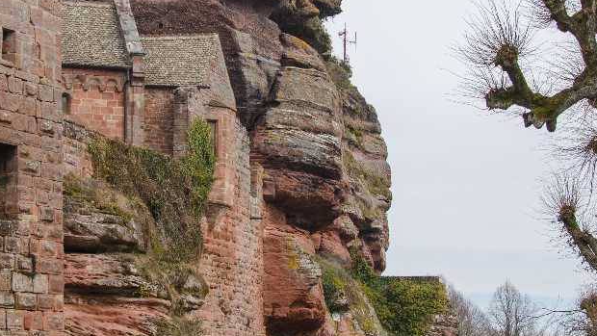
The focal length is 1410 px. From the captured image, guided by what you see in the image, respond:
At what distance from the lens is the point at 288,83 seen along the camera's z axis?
132 ft

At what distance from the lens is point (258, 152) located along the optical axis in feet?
126

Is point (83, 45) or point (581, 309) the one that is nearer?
point (581, 309)

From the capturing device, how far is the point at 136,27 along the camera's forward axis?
35.7 m

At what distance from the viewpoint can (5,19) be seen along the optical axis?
1665 centimetres

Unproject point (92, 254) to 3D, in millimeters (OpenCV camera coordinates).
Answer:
(-3682, 1552, 25495)

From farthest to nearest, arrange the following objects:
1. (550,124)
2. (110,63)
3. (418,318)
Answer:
1. (418,318)
2. (110,63)
3. (550,124)

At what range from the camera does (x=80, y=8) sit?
35.6m

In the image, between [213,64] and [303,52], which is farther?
[303,52]

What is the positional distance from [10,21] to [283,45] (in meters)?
25.7

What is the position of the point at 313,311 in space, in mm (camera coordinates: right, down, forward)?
(384, 3678, 36314)

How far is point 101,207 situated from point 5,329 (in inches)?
389

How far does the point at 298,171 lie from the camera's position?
38.9m

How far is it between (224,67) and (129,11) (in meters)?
3.60

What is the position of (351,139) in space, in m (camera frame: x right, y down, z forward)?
(1.85, -1.00, 49.02)

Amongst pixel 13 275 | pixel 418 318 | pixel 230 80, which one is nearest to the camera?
pixel 13 275

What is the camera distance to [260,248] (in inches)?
1396

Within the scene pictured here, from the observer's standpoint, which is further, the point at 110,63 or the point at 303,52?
the point at 303,52

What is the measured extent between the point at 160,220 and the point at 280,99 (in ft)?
36.4

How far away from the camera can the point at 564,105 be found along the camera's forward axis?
845 inches

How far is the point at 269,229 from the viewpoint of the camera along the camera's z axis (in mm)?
36725

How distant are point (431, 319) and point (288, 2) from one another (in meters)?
11.7

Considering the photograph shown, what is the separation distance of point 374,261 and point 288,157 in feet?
32.7
